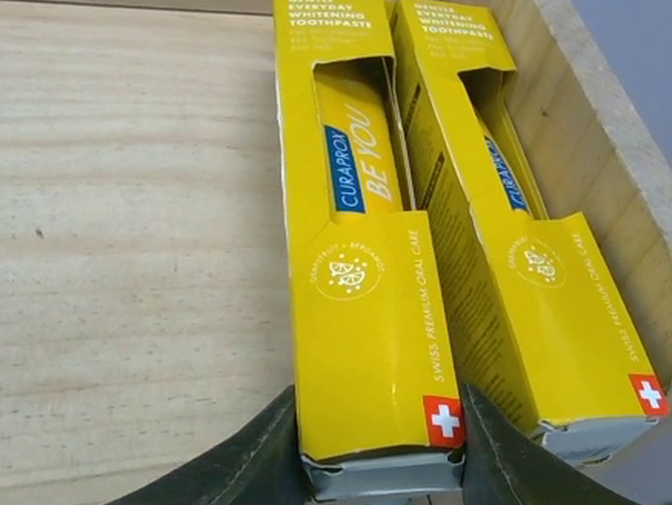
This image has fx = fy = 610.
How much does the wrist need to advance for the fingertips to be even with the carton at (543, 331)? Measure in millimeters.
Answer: 6 millimeters
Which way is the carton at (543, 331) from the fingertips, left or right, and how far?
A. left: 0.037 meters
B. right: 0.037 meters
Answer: B
